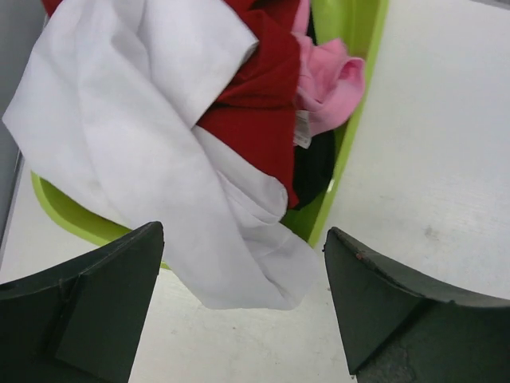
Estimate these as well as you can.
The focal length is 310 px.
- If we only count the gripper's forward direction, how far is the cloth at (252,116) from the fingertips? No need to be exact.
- About 0.11 m
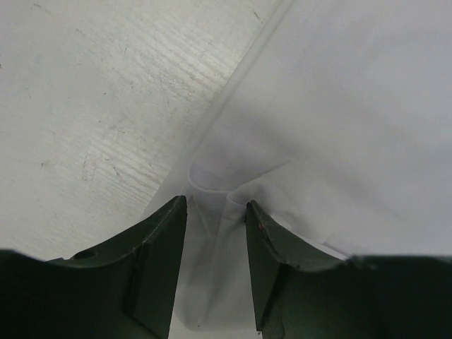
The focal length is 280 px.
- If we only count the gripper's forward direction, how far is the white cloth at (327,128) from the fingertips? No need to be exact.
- About 0.04 m
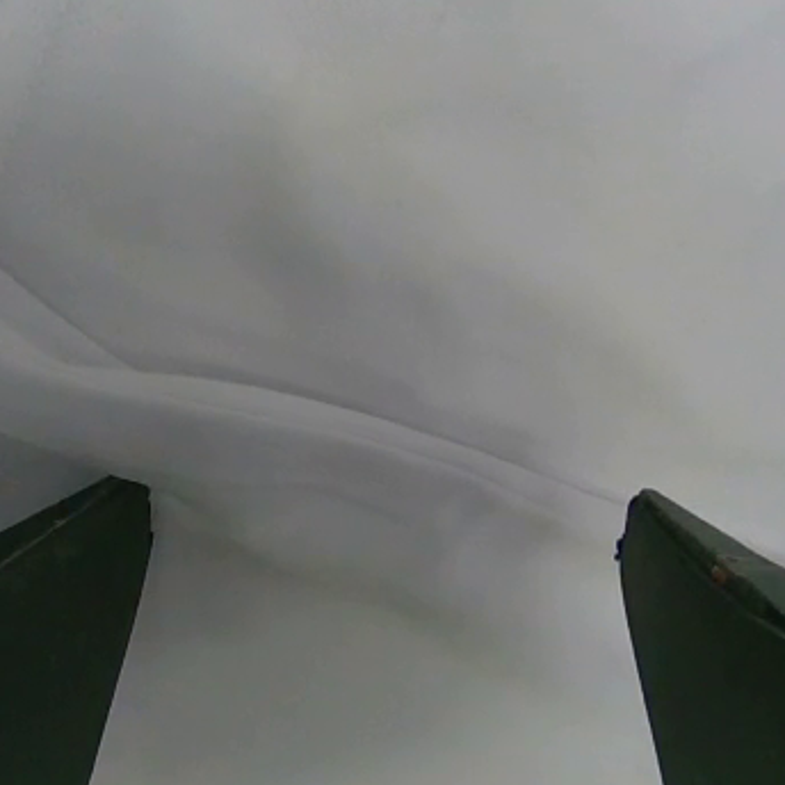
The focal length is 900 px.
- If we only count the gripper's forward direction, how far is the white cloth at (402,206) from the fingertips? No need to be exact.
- About 0.04 m
